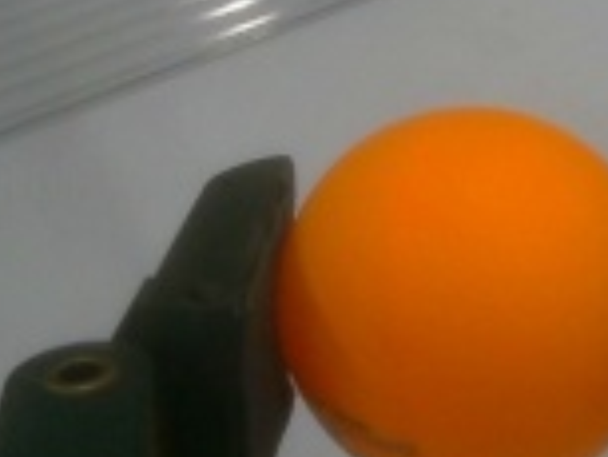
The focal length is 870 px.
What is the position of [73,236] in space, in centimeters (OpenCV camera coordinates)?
(-5.7, 0.2, 22.5)

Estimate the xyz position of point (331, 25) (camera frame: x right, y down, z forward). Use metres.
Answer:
(0.009, -0.063, 0.264)

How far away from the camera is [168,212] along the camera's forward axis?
0.227 m

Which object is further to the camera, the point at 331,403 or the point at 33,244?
the point at 33,244

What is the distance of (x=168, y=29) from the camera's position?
26.6 cm

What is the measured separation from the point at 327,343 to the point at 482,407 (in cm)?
1.5

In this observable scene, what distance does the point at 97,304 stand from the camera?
213 mm

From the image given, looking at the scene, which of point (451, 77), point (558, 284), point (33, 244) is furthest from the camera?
point (451, 77)

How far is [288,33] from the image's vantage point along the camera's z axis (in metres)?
0.263

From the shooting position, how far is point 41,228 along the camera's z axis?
0.745 ft

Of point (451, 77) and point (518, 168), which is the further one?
point (451, 77)

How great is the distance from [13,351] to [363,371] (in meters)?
0.149

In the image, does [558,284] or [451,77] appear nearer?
[558,284]

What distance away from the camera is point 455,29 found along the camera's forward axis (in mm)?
260

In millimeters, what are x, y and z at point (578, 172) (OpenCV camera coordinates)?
(26, -5, 80)

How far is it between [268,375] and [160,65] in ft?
0.628

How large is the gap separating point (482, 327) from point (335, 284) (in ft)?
0.046

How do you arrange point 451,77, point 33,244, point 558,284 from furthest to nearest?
point 451,77, point 33,244, point 558,284

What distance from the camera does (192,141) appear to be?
0.241 metres

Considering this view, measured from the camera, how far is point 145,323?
0.073 meters

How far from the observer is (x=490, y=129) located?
0.081 metres

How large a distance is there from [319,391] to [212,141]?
167 mm
